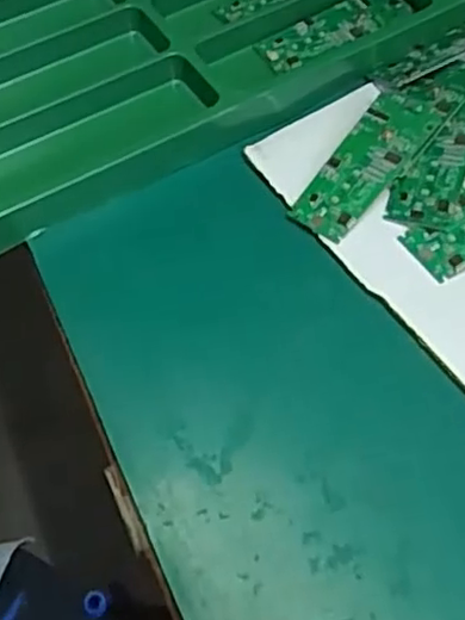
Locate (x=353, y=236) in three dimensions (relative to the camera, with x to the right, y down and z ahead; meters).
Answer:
(0.047, -0.030, 0.297)

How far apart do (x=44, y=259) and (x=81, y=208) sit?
2.6cm

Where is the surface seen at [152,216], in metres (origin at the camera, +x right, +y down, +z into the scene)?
(-0.033, -0.039, 0.306)

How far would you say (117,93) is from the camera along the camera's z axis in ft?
1.073

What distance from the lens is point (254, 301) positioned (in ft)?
0.955

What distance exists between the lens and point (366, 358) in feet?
0.916

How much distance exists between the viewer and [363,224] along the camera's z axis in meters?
0.299

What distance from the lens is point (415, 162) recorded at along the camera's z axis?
307 mm

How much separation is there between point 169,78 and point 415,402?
0.175 metres

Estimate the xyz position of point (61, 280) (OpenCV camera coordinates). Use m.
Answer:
(-0.067, -0.012, 0.293)

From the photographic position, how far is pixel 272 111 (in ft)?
1.066

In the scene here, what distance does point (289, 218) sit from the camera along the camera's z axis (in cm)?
30.3

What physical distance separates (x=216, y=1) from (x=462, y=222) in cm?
16.8

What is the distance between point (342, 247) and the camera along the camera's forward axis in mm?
295

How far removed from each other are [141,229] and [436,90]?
0.460 feet

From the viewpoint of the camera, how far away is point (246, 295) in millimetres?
293

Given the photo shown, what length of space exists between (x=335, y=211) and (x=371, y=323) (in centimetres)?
4.7

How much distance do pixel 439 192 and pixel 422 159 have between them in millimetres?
17
